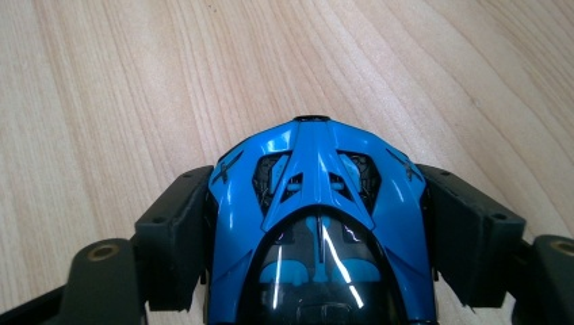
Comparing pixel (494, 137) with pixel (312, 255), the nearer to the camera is pixel (312, 255).
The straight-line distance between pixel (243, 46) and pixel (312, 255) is 3.5 inches.
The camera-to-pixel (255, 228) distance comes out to 2.9 inches.
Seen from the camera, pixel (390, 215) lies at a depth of 2.9 inches.
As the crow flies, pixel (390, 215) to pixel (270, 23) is 3.7 inches.
